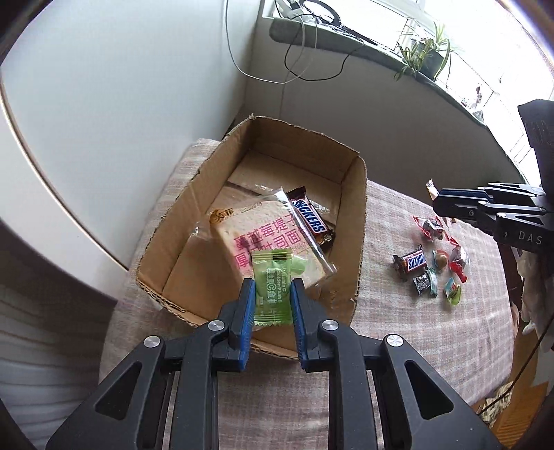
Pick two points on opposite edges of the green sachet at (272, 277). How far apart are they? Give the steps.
Real span ≈ 4.6 cm
Edges: (271, 249), (275, 325)
Apparent span = √((275 - 271)² + (325 - 249)²) = 76 px
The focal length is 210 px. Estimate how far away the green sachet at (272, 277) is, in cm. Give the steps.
Distance from the camera = focal length × real span / apparent span = 210 × 4.6 / 76 = 12.7 cm
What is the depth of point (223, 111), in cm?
43.9
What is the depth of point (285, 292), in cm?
12.0
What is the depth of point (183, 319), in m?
0.130
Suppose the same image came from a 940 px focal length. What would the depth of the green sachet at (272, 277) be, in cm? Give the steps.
Distance from the camera = focal length × real span / apparent span = 940 × 4.6 / 76 = 56.9 cm
